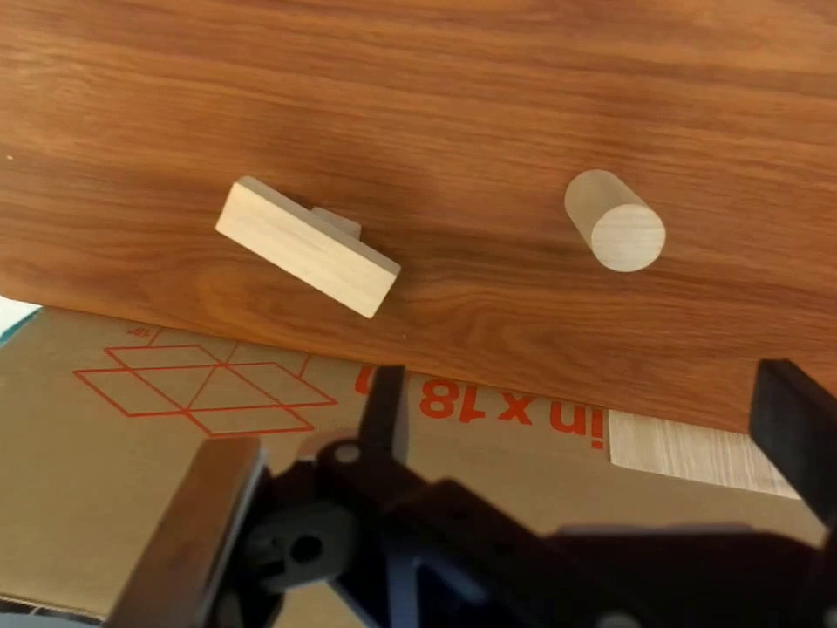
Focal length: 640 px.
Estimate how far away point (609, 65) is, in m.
0.303
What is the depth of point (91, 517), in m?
0.309
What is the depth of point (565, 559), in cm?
7.9
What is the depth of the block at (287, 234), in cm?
31.1
